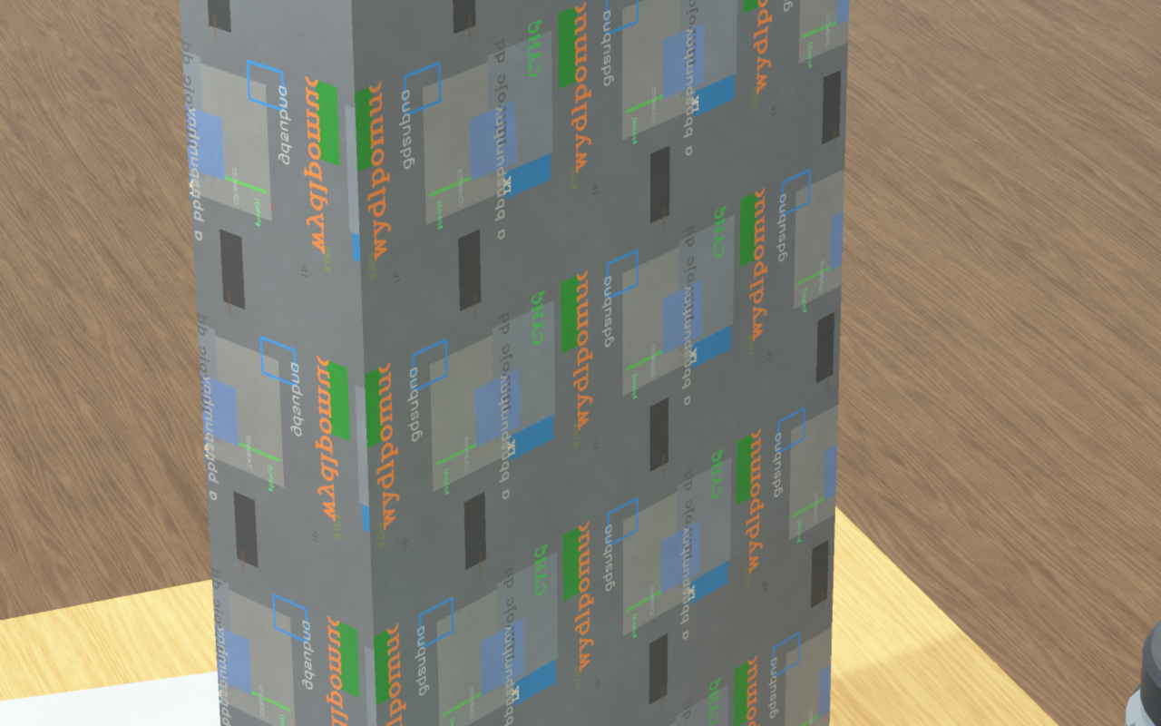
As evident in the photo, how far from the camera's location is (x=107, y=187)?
3912 millimetres

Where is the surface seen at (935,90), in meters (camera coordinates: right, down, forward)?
(0.408, -0.313, 4.160)

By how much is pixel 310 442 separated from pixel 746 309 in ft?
0.477

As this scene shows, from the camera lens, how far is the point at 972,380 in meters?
3.462

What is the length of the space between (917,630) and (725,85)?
28.7 cm

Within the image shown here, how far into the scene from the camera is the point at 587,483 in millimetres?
931

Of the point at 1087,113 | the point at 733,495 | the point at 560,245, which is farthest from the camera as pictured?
the point at 1087,113

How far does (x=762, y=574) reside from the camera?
100.5 centimetres

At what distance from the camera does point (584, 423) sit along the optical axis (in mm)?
923

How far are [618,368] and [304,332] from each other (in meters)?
0.100

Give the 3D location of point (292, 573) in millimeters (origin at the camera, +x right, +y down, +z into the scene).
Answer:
(-71, 52, 896)

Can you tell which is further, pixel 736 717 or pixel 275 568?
pixel 736 717

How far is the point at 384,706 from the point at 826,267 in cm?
18.5

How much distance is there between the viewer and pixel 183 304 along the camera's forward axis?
11.920ft

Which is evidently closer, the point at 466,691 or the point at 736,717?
the point at 466,691

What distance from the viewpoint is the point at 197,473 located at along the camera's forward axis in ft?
10.814

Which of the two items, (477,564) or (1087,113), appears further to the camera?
(1087,113)

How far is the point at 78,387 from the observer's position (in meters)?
3.462

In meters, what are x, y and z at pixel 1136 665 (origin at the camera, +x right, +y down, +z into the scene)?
(0.456, 0.249, 2.971)

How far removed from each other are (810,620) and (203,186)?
253 millimetres

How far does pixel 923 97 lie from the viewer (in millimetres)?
4139

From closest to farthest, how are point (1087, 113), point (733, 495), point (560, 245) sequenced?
point (560, 245), point (733, 495), point (1087, 113)

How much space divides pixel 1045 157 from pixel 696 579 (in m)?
3.043
